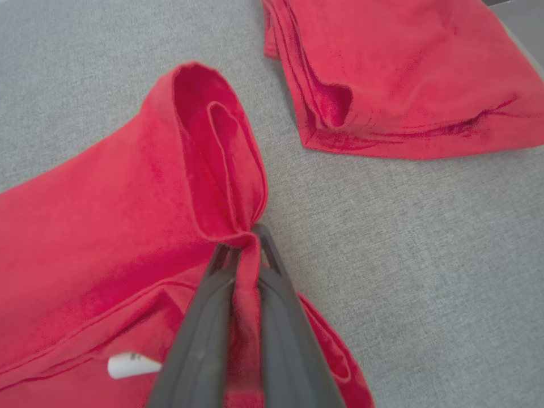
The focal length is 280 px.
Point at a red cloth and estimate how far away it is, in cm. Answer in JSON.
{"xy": [414, 81], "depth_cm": 14.5}
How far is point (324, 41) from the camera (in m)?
0.136
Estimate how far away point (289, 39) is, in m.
0.145
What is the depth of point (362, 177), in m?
0.155
